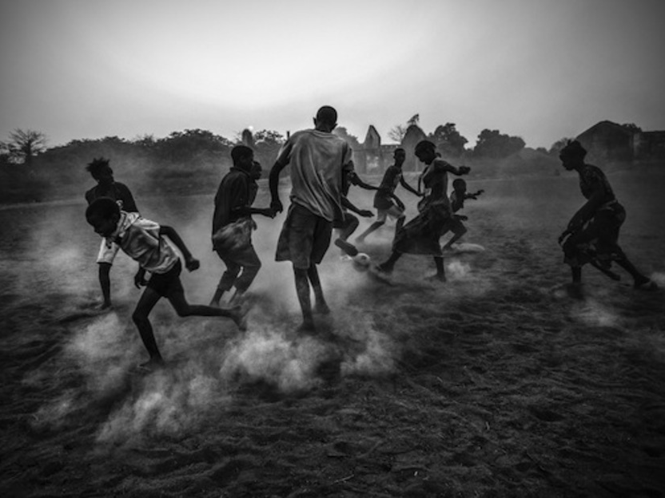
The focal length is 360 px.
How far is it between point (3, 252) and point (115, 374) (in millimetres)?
8441

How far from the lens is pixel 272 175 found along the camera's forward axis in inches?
147

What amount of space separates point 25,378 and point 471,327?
14.1 ft

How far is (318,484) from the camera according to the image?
195 centimetres

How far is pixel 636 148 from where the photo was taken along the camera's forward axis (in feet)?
130

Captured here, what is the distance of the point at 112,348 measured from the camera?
3574mm

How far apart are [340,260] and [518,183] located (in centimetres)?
2684

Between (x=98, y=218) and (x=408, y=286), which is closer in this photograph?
(x=98, y=218)

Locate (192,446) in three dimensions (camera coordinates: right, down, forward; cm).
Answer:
(-89, 125, 222)

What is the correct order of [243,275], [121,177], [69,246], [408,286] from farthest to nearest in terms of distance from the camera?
1. [121,177]
2. [69,246]
3. [408,286]
4. [243,275]

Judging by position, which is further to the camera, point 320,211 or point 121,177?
point 121,177

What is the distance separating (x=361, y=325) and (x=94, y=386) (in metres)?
2.58

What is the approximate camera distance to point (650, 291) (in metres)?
4.77

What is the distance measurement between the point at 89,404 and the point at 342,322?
2441mm

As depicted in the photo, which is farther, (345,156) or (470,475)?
(345,156)

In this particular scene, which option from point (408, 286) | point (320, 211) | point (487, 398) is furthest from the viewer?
point (408, 286)

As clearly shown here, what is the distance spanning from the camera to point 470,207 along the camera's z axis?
16333 mm

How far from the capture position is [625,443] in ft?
7.27

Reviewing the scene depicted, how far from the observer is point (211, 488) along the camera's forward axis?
1.91m

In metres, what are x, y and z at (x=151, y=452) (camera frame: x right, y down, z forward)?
(-1.12, 1.26, 2.15)

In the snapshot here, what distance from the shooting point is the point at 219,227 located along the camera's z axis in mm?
4219

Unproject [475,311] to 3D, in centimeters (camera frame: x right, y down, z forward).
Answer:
(171, 75, 435)

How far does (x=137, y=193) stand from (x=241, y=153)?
22445 millimetres
